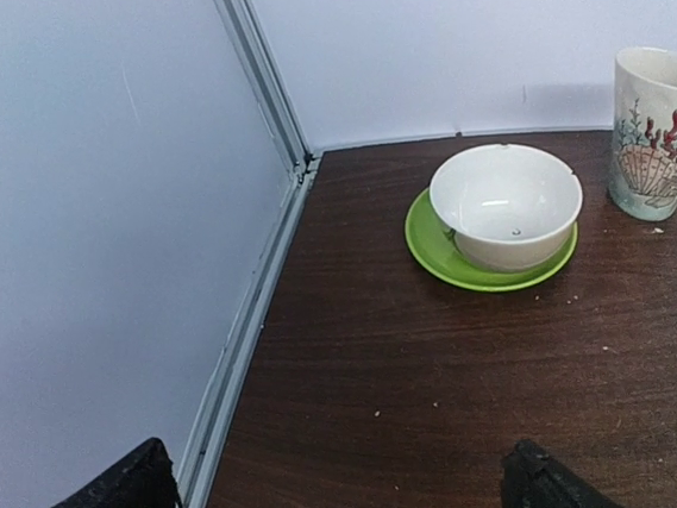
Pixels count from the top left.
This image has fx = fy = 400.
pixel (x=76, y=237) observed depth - 0.227 m
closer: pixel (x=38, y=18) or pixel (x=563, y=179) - Pixel (x=38, y=18)
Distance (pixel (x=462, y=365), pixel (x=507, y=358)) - 0.033 m
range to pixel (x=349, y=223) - 0.407 m
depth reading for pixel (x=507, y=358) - 0.259 m
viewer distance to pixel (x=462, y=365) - 0.266 m
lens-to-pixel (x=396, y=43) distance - 0.427 m
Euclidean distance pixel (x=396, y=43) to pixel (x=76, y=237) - 0.394 m
